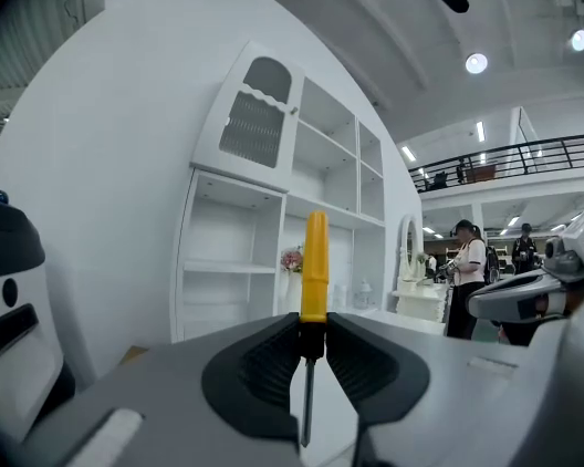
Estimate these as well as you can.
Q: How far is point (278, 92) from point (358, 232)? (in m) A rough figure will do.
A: 0.88 m
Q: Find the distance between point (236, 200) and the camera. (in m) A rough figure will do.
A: 0.60 m
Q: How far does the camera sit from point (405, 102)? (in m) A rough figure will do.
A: 3.44 m
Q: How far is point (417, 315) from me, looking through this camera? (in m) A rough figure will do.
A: 1.06 m
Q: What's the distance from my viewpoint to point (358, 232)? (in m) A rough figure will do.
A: 1.02 m
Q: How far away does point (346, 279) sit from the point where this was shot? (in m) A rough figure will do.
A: 1.01 m
